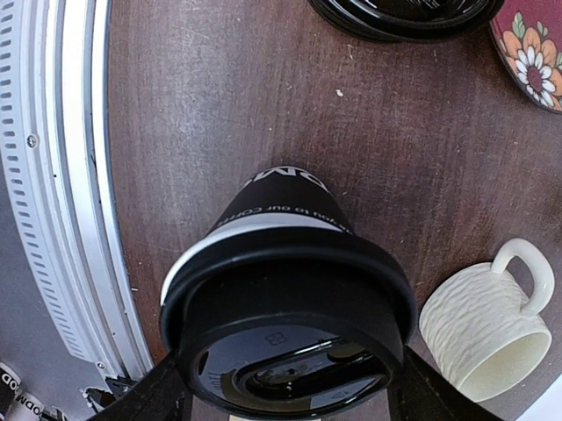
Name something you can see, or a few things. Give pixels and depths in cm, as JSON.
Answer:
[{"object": "takeout coffee", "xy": [285, 263], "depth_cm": 7.8}]

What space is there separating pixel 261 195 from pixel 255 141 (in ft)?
0.22

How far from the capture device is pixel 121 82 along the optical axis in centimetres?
16.5

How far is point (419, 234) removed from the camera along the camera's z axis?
8.22 inches

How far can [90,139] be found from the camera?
180 mm

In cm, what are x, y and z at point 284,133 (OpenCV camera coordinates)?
(-0.1, -4.6, 18.1)

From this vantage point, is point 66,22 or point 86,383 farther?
point 86,383

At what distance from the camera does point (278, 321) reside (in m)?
0.07

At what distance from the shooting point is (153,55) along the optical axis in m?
0.16

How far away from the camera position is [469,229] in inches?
8.15

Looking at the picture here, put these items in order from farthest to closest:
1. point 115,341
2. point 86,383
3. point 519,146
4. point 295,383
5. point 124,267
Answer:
point 86,383
point 115,341
point 124,267
point 519,146
point 295,383

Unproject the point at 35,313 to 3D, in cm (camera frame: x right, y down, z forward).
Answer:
(-30.7, 12.9, 26.0)

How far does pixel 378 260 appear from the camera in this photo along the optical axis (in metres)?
0.08

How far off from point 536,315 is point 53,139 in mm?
383

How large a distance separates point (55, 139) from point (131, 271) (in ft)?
0.41

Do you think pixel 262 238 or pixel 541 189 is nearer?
pixel 262 238

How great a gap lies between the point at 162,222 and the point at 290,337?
163mm

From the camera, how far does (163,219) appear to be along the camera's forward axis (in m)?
0.21
